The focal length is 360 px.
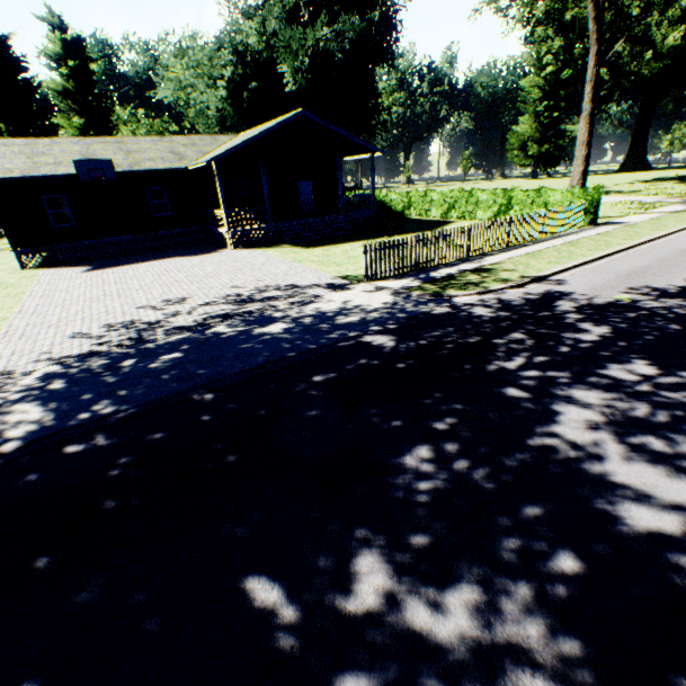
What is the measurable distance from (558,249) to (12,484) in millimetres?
16781

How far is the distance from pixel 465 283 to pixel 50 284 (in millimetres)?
17224

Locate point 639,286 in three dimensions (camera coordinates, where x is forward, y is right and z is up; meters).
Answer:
(9.86, 8.13, 1.55)

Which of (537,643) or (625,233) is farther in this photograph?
(625,233)

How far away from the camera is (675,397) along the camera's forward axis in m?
5.35

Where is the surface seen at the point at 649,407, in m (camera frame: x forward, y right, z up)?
(5.19, 4.42, -0.93)

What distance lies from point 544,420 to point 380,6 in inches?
1508

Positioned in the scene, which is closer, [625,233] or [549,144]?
[625,233]

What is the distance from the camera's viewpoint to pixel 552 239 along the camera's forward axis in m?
16.0

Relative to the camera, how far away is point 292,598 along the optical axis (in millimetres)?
3200

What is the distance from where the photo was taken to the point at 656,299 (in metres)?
8.94

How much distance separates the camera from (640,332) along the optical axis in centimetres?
733

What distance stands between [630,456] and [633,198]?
1310 inches

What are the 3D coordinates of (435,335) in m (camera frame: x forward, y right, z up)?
(7.93, 2.03, 0.17)

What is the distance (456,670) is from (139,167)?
24481 millimetres

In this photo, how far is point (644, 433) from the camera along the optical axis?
4723 millimetres

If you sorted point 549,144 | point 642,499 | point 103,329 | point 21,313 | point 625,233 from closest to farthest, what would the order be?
1. point 642,499
2. point 103,329
3. point 21,313
4. point 625,233
5. point 549,144

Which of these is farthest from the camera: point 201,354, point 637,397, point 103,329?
point 103,329

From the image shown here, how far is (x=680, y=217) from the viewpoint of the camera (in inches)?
725

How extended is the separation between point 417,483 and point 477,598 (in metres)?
1.31

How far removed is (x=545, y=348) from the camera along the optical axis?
7011 millimetres

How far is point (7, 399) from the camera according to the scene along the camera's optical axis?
22.0 feet

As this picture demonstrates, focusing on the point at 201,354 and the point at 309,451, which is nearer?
the point at 309,451
